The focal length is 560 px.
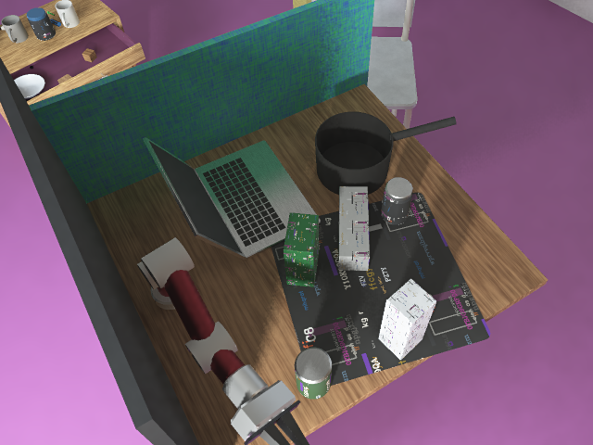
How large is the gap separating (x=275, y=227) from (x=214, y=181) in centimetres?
22.3

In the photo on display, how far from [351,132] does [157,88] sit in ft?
1.714

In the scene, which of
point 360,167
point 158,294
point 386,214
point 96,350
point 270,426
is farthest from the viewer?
point 96,350

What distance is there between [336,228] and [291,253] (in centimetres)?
24.0

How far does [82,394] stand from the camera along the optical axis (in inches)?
81.53

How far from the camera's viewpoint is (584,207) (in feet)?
7.990

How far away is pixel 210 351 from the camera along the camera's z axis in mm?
998

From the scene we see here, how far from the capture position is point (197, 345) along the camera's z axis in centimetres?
100.1

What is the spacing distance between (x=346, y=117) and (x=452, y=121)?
0.914 feet

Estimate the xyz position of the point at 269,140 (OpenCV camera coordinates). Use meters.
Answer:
(-0.076, -0.231, 1.586)

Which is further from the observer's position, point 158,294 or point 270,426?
point 158,294

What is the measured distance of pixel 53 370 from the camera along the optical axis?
6.977 ft

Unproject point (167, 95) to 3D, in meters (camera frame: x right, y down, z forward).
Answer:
(-0.307, -0.302, 1.360)

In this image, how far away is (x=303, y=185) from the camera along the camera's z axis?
1491 mm

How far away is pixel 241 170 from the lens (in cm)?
151.2

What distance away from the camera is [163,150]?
1.401m

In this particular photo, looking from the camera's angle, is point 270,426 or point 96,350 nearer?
point 270,426
